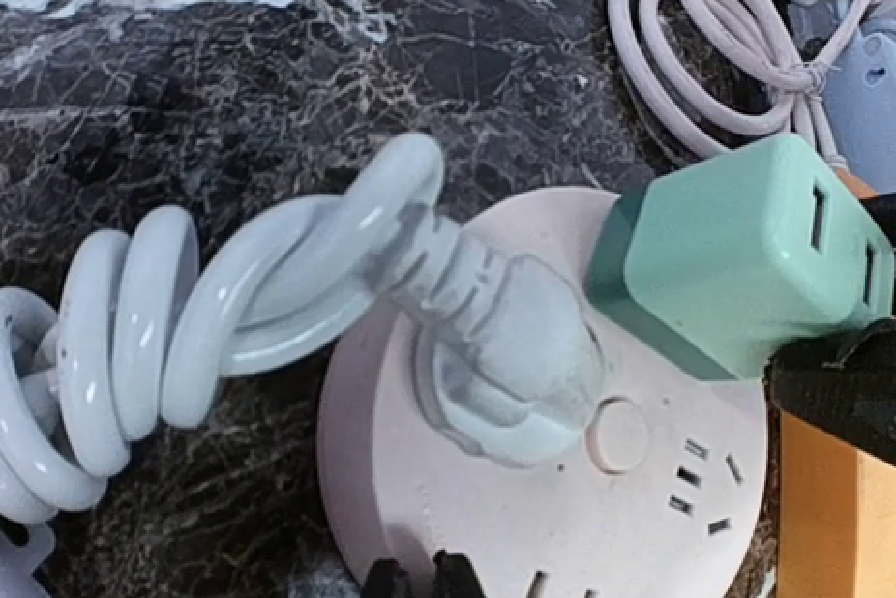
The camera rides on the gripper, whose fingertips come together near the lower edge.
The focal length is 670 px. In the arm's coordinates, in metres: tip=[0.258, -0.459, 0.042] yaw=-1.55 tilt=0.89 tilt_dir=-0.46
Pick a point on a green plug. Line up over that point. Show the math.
Green plug: at (744, 252)
Spot straight below the gripper: (353, 559)
Error right in the image ~ 0.032 m
Error up in the image ~ 0.046 m
Image right, in the arm's axes = (cos(yaw), sin(yaw)) = (cos(-1.55), sin(-1.55)) = (0.021, -1.000)
Image up, in the arm's axes = (-sin(yaw), cos(yaw)) = (1.000, 0.021)
Move = error right * image right + error up * image up = 0.032 * (0.021, -1.000) + 0.046 * (1.000, 0.021) = (0.047, -0.031) m
Goal = tip + move = (0.258, -0.459) + (0.047, -0.031) = (0.305, -0.490) m
Length of the move = sqrt(0.047**2 + (-0.031)**2) = 0.056 m
Lined up before the move (within 0.02 m)? 0.056 >= 0.02, so no
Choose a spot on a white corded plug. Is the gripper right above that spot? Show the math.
White corded plug: at (492, 349)
Spot straight below the gripper: (353, 559)
Error right in the image ~ -0.001 m
Error up in the image ~ 0.034 m
Image right, in the arm's axes = (cos(yaw), sin(yaw)) = (cos(-1.55), sin(-1.55)) = (0.021, -1.000)
Image up, in the arm's axes = (-sin(yaw), cos(yaw)) = (1.000, 0.021)
Move = error right * image right + error up * image up = -0.001 * (0.021, -1.000) + 0.034 * (1.000, 0.021) = (0.034, 0.002) m
Goal = tip + move = (0.258, -0.459) + (0.034, 0.002) = (0.292, -0.457) m
Length of the move = sqrt(0.034**2 + 0.002**2) = 0.034 m
Lined up (within 0.02 m)? 0.034 >= 0.02, so no
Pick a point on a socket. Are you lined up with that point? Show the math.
Socket: at (647, 581)
Spot straight below the gripper: (353, 559)
Error right in the image ~ 0.047 m
Error up in the image ~ -0.007 m
Image right, in the arm's axes = (cos(yaw), sin(yaw)) = (cos(-1.55), sin(-1.55)) = (0.021, -1.000)
Image up, in the arm's axes = (-sin(yaw), cos(yaw)) = (1.000, 0.021)
Move = error right * image right + error up * image up = 0.047 * (0.021, -1.000) + (-0.007) * (1.000, 0.021) = (-0.006, -0.047) m
Goal = tip + move = (0.258, -0.459) + (-0.006, -0.047) = (0.252, -0.506) m
Length of the move = sqrt((-0.006)**2 + (-0.047)**2) = 0.047 m
Lined up (within 0.02 m)? 0.047 >= 0.02, so no
